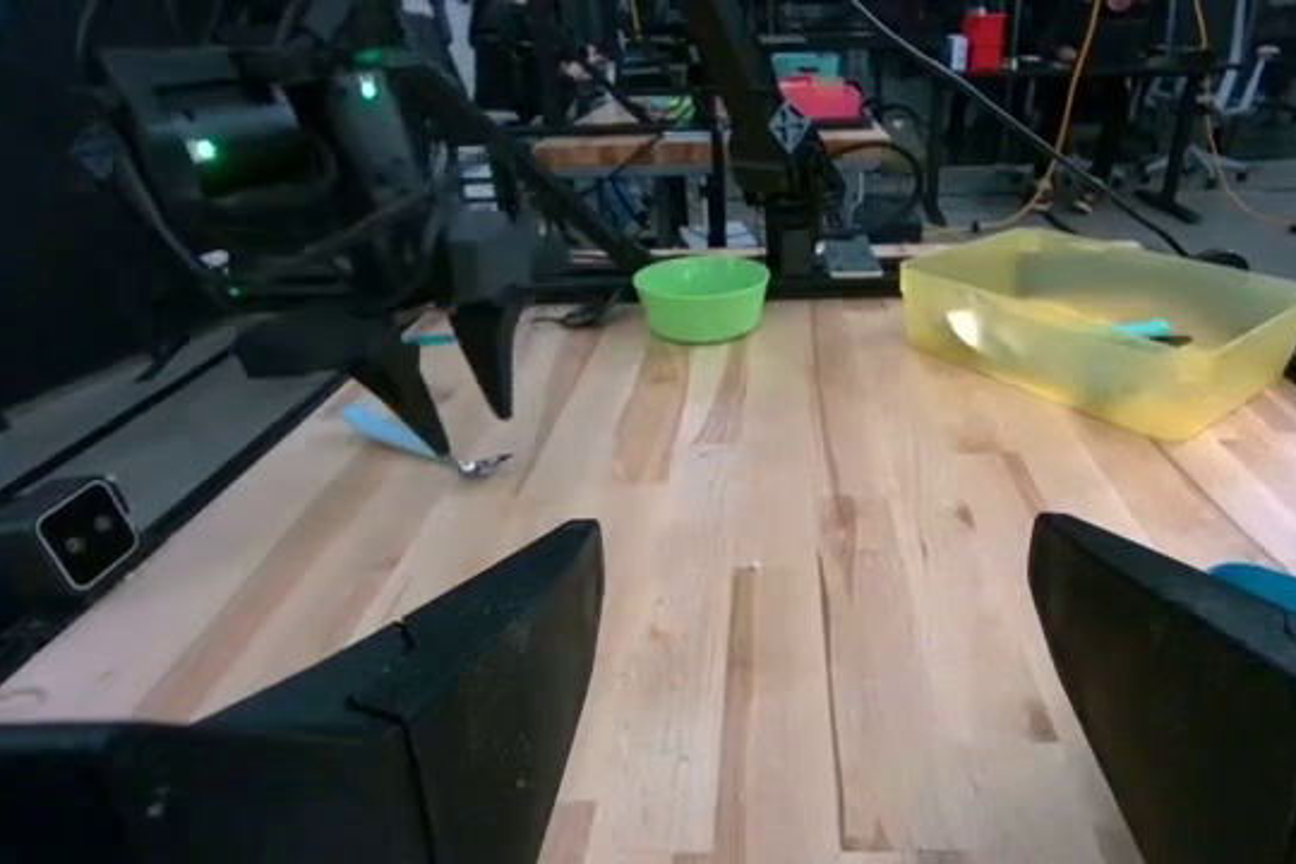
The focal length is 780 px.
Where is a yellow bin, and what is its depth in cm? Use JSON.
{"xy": [1023, 334], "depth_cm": 54.8}
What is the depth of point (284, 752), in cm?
4.6
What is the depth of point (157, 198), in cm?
33.2
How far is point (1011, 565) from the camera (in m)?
0.398
